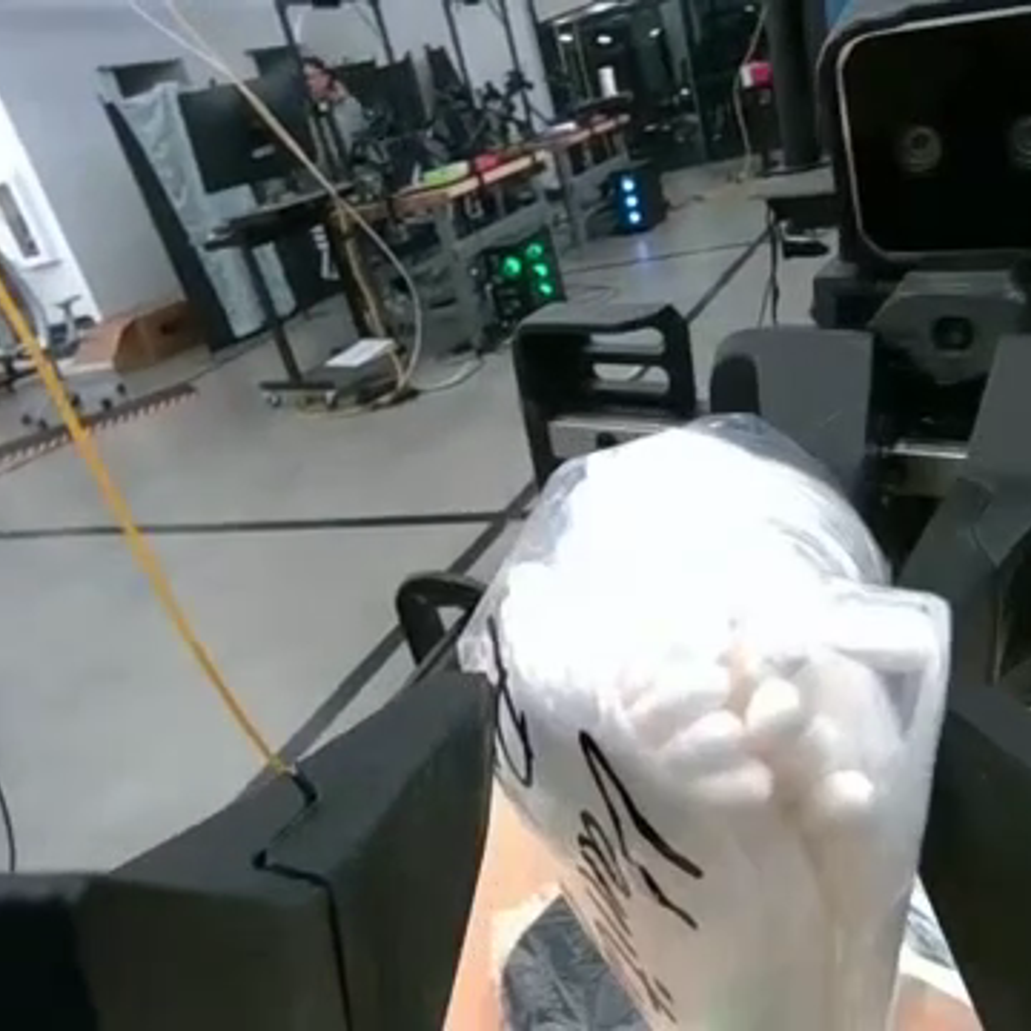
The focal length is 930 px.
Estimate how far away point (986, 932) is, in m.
0.083
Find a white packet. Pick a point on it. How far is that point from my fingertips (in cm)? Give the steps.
Where the fingertips would meet: pixel (683, 686), depth ≈ 11.0 cm
White packet: pixel (708, 654), depth ≈ 8.4 cm
Ahead = object depth - fingertip depth = 8.4 - 11.0 = -2.6 cm
Right of the fingertips ≈ 0.0 cm
Down from the fingertips ≈ -0.7 cm
Straight-line distance = √(ahead² + right² + down²) = √((-2.6)² + 0.0² + (-0.7)²) = 2.7 cm
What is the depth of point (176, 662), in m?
2.621
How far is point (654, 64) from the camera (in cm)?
554.6
